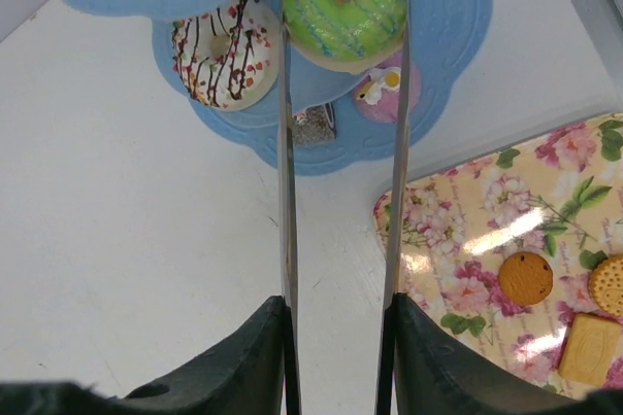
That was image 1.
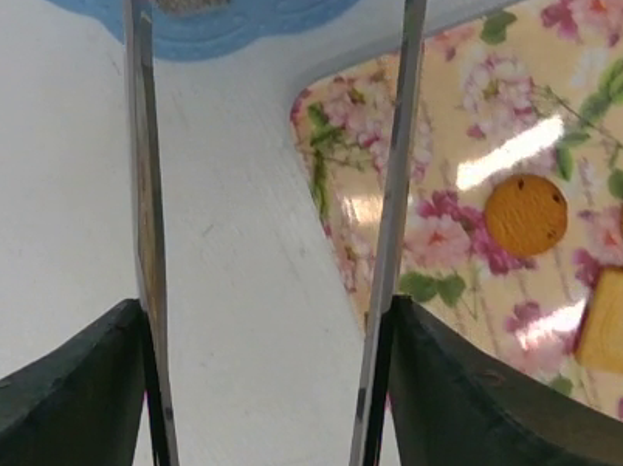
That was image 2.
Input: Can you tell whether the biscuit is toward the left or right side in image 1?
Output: Right
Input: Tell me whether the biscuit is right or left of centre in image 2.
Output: Right
